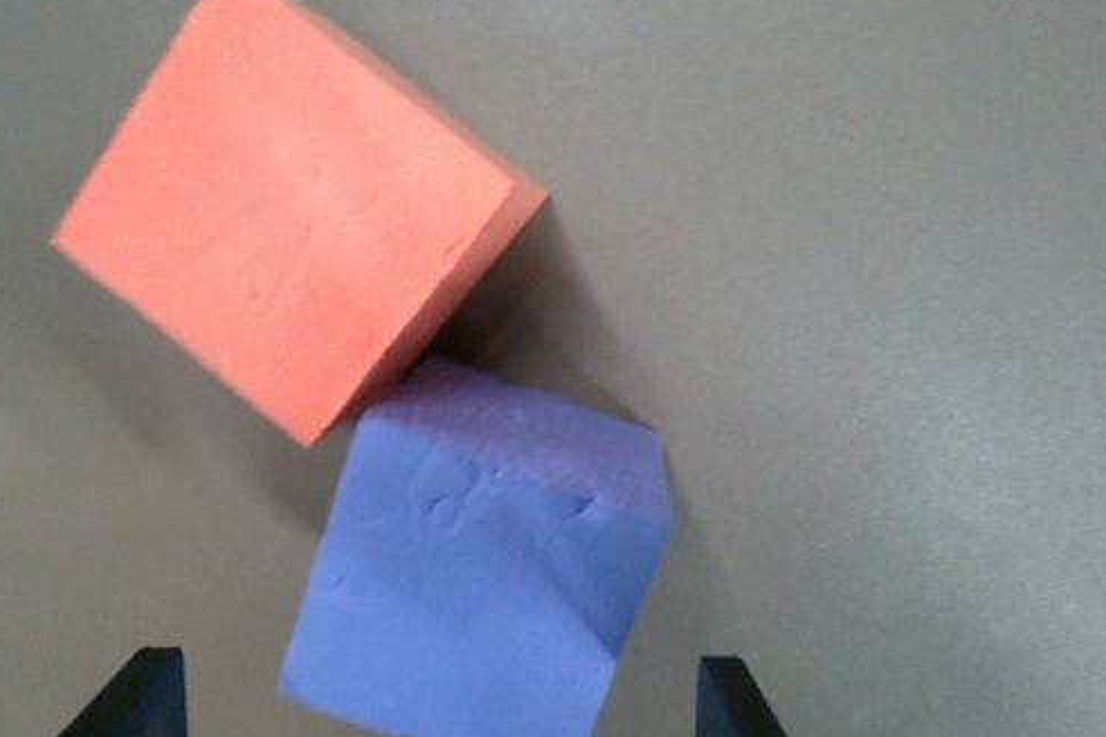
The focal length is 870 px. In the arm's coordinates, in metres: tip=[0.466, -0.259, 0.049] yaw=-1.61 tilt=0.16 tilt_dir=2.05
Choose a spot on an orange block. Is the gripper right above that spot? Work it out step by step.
Orange block: at (288, 284)
Going straight down, the gripper lands at: (442, 700)
Offset right in the picture ≈ -0.025 m
Offset up in the picture ≈ 0.079 m
Picture right, in the arm's axes = (cos(yaw), sin(yaw)) = (cos(-1.61), sin(-1.61)) = (-0.039, -0.999)
Picture up, in the arm's axes = (-sin(yaw), cos(yaw)) = (0.999, -0.039)
Move = offset right · picture right + offset up · picture up = -0.025 · (-0.039, -0.999) + 0.079 · (0.999, -0.039) = (0.080, 0.022) m
New position = tip + move = (0.466, -0.259) + (0.080, 0.022) = (0.546, -0.237) m
Distance to move = √(0.080² + 0.022²) = 0.083 m
Lined up (within 0.02 m)? 0.083 ≥ 0.02, so no
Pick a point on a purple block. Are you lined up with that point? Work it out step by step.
Purple block: at (482, 598)
Going straight down, the gripper lands at: (442, 700)
Offset right in the picture ≈ 0.008 m
Offset up in the picture ≈ 0.022 m
Picture right, in the arm's axes = (cos(yaw), sin(yaw)) = (cos(-1.61), sin(-1.61)) = (-0.039, -0.999)
Picture up, in the arm's axes = (-sin(yaw), cos(yaw)) = (0.999, -0.039)
Move = offset right · picture right + offset up · picture up = 0.008 · (-0.039, -0.999) + 0.022 · (0.999, -0.039) = (0.022, -0.009) m
New position = tip + move = (0.466, -0.259) + (0.022, -0.009) = (0.488, -0.268) m
Distance to move = √(0.022² + (-0.009)²) = 0.024 m
Lined up (within 0.02 m)? 0.024 ≥ 0.02, so no
